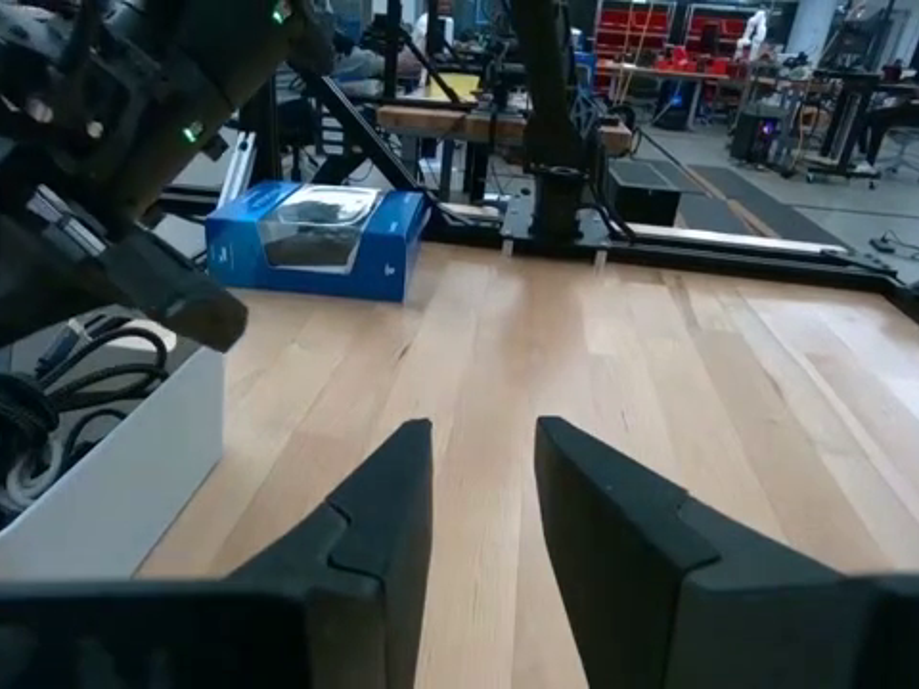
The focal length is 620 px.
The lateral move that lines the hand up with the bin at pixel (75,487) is 138 millimetres left.
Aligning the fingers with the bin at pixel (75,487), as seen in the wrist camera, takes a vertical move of 69 millimetres down.
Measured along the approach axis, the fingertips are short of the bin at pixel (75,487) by 91 millimetres.
